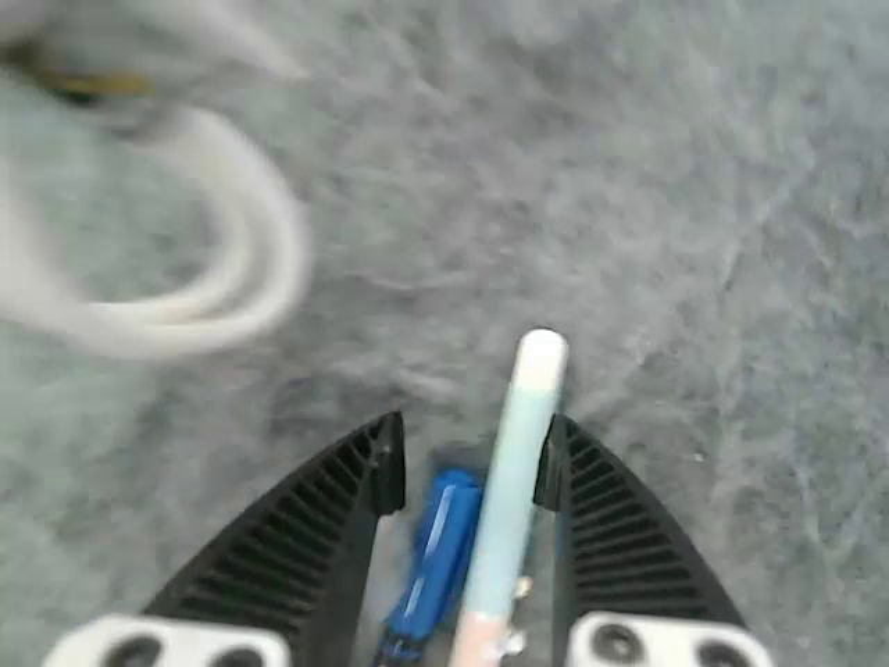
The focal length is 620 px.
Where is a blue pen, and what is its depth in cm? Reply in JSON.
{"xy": [432, 563], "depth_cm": 16.0}
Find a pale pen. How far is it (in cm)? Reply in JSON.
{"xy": [509, 473], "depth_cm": 16.0}
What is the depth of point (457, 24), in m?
0.177
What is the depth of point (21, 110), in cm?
18.4
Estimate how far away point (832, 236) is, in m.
0.162
